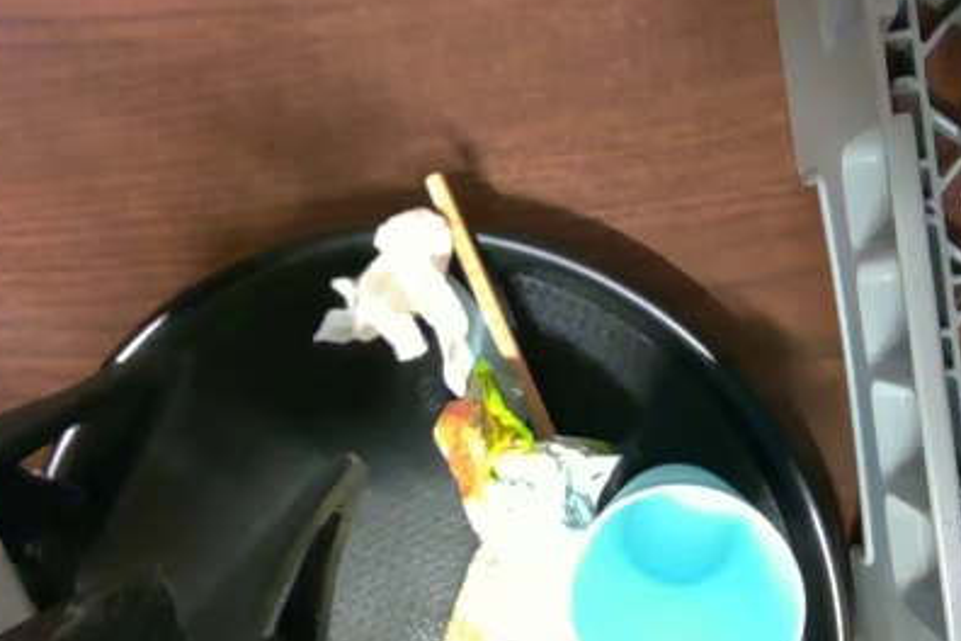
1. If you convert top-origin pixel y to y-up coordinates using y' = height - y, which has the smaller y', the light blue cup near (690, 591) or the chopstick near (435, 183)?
the light blue cup
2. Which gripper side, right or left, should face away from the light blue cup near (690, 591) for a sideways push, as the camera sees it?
left
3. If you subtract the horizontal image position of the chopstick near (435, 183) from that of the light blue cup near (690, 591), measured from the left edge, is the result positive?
yes
